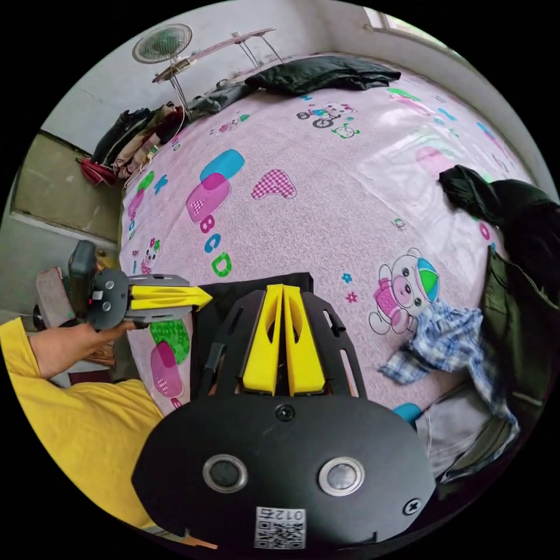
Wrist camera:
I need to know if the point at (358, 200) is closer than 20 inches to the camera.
Yep

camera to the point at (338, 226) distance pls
10 inches

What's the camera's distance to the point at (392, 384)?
8 inches

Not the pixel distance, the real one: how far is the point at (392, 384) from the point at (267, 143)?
23 inches

